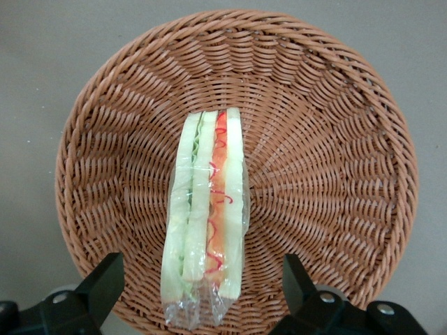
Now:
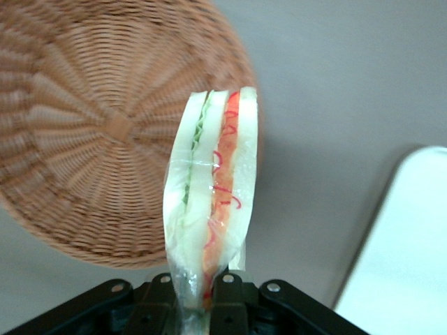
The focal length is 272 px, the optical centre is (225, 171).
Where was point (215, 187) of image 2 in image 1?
moved
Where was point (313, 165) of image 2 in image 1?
[399, 291]
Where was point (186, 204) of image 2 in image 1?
moved
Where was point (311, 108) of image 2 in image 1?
[420, 239]
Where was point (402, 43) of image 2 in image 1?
out of view
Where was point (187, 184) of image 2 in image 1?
moved
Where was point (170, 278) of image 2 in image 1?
on the gripper
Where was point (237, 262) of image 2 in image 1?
moved
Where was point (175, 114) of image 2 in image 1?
[294, 200]
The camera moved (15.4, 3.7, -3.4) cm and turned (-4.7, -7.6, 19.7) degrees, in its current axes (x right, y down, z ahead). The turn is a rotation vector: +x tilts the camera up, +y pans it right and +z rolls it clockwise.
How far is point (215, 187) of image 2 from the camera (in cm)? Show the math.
Match in image 1: it moved, so can't triangulate
Depth ≈ 14.2 cm
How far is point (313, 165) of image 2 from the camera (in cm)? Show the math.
Match in image 1: (399, 291)
Lens distortion: small
With the camera's turn undone = (399, 291) rotated by (4.7, 7.6, -19.7) degrees = (480, 201)
Parallax in x = 480 - 313 = 167 px
Pixels from centre = 480 - 225 = 255 px
Depth = (focal length · move right - pixels from centre · move ahead) / parallax = (272 · 15.4 - 255 · (-3.4)) / 167 = (4188.8 - (-867)) / 167 = 5055.8 / 167 = 30.3 cm
